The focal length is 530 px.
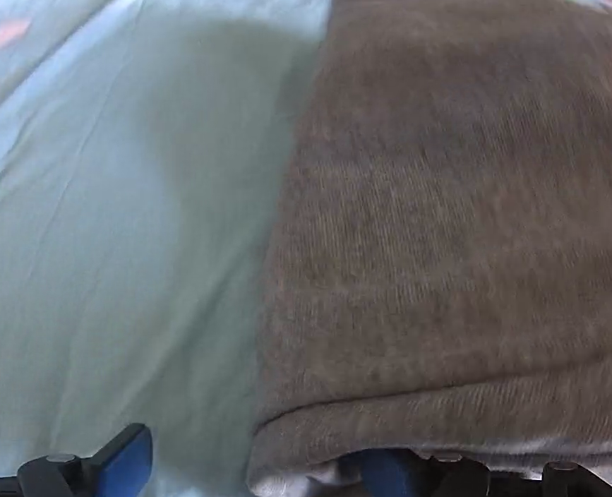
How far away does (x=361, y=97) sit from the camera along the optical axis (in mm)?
177

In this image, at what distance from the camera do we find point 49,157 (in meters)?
0.234

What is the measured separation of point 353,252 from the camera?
14.8cm

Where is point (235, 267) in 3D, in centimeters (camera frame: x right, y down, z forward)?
(-2.8, 0.7, 21.0)

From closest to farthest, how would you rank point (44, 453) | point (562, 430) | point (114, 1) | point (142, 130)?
point (562, 430), point (44, 453), point (142, 130), point (114, 1)

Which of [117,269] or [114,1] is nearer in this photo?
[117,269]

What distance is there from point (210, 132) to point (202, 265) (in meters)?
0.075

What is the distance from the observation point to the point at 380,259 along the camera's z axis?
0.472 feet

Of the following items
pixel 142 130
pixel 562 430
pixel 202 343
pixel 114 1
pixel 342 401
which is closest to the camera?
pixel 562 430

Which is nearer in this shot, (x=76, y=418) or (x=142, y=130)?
(x=76, y=418)

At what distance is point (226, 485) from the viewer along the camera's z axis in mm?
163

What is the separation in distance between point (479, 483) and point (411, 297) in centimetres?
5.7

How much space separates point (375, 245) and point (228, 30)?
21.1cm

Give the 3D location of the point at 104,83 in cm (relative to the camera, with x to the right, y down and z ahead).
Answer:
(-10.7, -9.3, 26.5)

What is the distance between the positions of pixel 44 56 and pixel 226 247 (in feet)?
0.600

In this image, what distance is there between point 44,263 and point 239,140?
4.19 inches

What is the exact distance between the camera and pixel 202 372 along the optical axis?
0.184 m

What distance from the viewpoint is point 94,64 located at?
274 mm

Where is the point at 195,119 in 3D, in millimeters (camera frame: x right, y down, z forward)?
(-53, -65, 253)

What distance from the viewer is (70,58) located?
0.277 metres

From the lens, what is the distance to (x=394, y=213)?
0.495ft

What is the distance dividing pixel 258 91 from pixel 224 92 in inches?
0.69

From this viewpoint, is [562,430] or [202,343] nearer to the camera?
[562,430]
